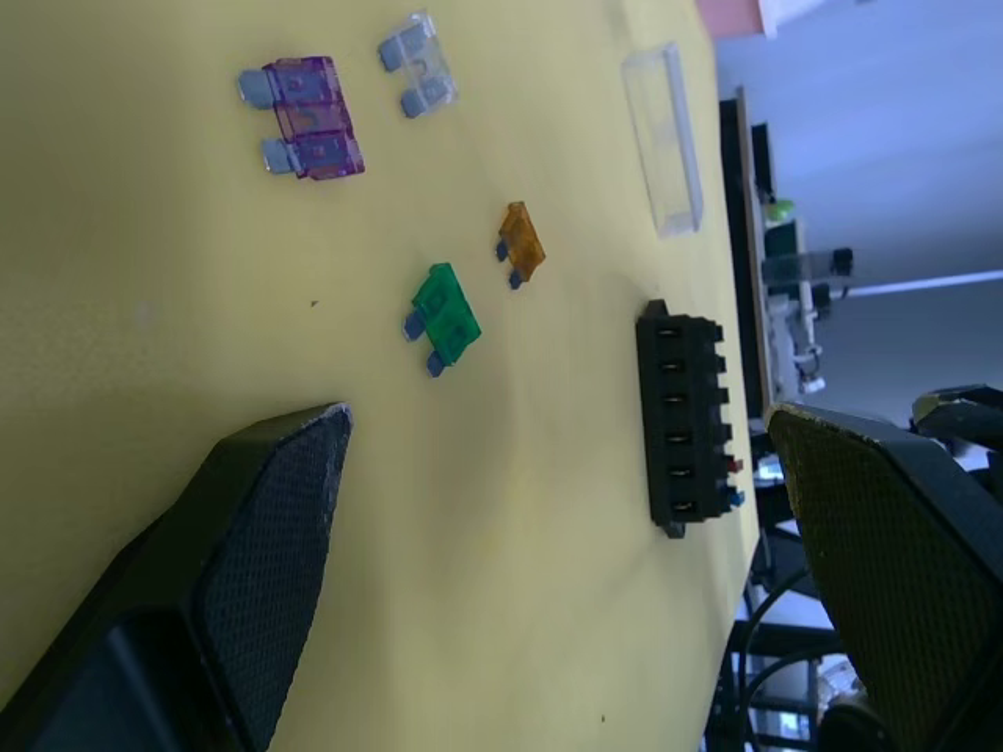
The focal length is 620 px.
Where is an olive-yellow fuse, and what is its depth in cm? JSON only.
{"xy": [521, 238], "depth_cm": 16.8}
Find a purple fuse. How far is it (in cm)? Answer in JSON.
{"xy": [306, 118], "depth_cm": 9.7}
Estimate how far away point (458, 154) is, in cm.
14.6
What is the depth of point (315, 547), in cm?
8.1
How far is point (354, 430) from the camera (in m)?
0.104
